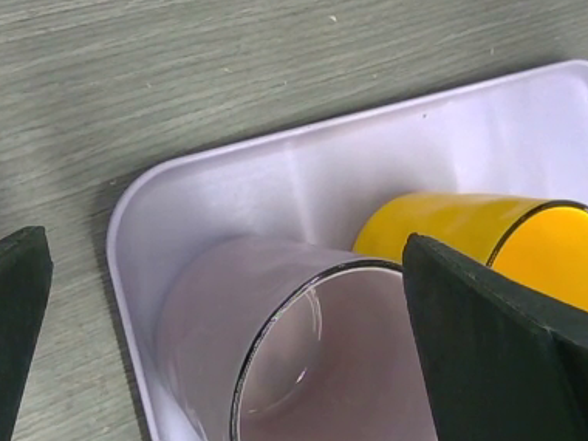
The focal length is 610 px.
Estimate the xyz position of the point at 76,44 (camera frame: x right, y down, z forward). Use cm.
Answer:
(-8.4, -6.8, 22.4)

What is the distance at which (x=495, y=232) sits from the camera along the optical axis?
0.757 feet

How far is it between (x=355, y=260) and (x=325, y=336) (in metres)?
0.093

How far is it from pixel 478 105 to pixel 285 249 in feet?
0.542

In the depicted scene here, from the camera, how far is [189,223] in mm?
253

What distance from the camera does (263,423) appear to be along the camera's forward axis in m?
0.264

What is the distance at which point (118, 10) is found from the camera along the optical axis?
0.757 ft

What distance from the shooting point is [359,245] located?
0.293m

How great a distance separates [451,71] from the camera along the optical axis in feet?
1.051

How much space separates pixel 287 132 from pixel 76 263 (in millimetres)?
103

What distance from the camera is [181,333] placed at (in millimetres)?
222

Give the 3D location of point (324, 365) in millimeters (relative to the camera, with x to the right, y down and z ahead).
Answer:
(12, 63, 274)

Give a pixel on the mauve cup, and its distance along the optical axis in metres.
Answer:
(335, 413), 0.253 metres

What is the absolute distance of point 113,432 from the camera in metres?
0.250

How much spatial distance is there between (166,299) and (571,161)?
256mm

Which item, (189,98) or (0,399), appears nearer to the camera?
(0,399)

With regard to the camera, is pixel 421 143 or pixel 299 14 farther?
pixel 421 143

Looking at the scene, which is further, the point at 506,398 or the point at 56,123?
the point at 56,123
